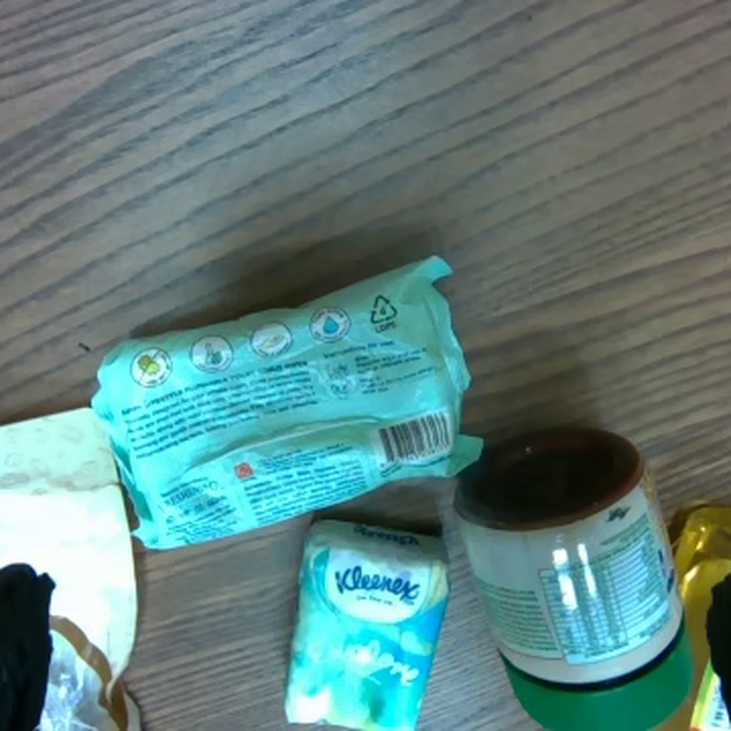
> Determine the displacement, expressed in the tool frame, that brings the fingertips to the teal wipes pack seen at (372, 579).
Left 0.9 cm, down 9.4 cm, forward 10.7 cm.
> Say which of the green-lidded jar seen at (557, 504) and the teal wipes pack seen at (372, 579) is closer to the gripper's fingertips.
The green-lidded jar.
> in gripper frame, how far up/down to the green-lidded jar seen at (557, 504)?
Down 5.2 cm.
